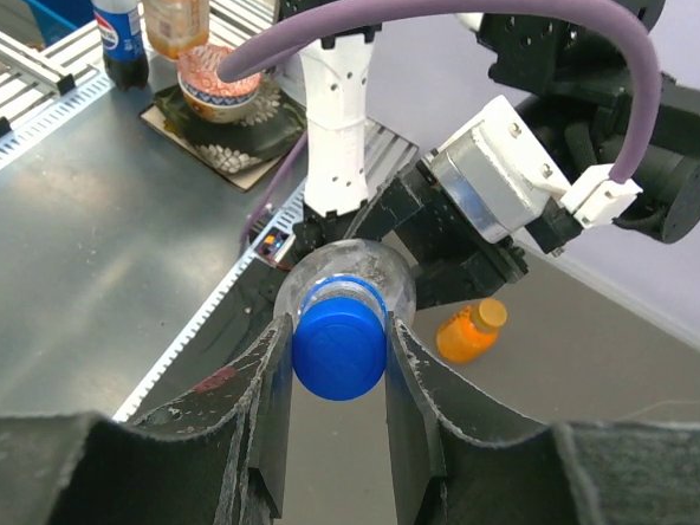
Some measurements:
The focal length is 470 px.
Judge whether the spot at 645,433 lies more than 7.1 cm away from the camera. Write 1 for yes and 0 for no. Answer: 0
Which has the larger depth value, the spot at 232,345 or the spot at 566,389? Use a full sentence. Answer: In this photo, of the spot at 232,345 and the spot at 566,389, the more distant one is the spot at 566,389.
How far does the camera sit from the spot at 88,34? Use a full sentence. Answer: The depth of the spot at 88,34 is 78.0 cm.
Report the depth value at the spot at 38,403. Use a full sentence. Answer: The spot at 38,403 appears at a camera distance of 51.1 cm.
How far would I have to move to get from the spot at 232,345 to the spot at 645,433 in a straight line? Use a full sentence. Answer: Going straight from the spot at 232,345 to the spot at 645,433 covers 59.1 cm.
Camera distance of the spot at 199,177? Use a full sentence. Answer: As far as I can tell, the spot at 199,177 is 69.8 cm from the camera.
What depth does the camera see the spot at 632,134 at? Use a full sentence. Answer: The distance between the lens and the spot at 632,134 is 15.0 cm.
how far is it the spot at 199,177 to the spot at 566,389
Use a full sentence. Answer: From the spot at 199,177 to the spot at 566,389 it is 63.8 cm.
